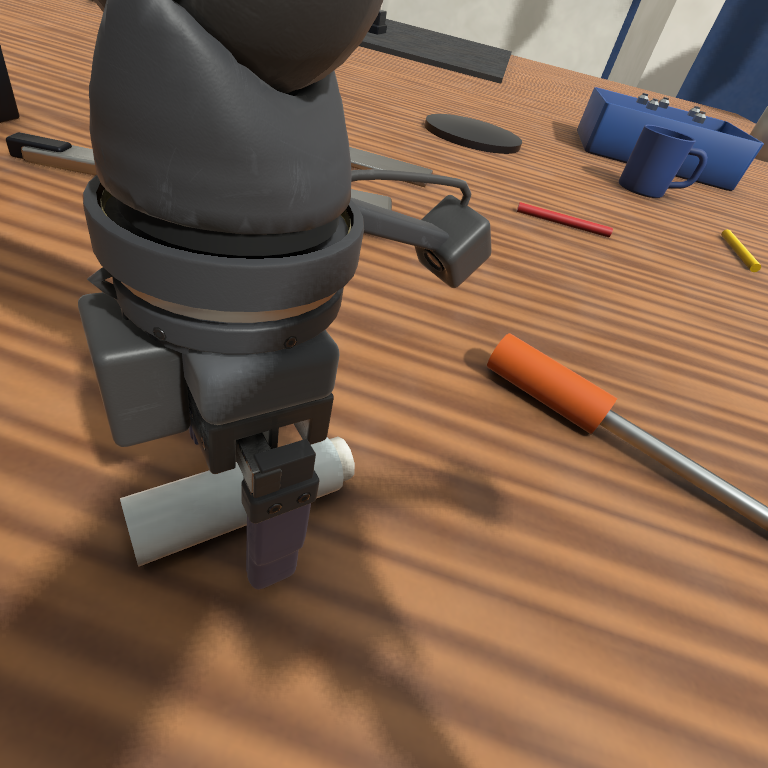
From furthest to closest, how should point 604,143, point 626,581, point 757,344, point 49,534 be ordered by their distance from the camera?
1. point 604,143
2. point 757,344
3. point 626,581
4. point 49,534

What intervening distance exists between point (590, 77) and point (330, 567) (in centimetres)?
266.2

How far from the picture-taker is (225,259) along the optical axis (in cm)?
10.4

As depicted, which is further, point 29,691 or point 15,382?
point 15,382

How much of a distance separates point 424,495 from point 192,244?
0.595 feet

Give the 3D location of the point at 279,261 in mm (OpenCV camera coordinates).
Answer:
(-23, -27, 108)

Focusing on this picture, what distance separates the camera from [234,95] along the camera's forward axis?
86 millimetres

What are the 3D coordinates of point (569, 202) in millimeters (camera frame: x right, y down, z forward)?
(265, -260, 688)

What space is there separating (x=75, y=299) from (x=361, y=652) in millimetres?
283

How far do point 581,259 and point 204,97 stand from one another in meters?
0.525

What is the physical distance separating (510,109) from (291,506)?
1284 mm

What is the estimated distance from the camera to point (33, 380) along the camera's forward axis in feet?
0.850

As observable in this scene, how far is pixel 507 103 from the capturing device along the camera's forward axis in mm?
1226

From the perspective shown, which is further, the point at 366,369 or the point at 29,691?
the point at 366,369

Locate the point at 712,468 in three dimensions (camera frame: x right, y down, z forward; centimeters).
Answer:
(21.3, 5.5, 31.1)

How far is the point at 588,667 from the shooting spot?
20.1cm

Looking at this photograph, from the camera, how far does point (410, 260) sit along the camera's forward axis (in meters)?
0.453

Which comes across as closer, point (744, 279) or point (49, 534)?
point (49, 534)

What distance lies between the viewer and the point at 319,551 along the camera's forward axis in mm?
217

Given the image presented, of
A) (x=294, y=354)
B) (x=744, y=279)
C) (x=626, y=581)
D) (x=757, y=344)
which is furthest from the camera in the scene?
(x=744, y=279)

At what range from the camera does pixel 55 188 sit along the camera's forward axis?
1.397 ft

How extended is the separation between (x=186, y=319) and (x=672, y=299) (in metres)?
0.524

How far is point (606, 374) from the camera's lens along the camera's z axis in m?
0.371
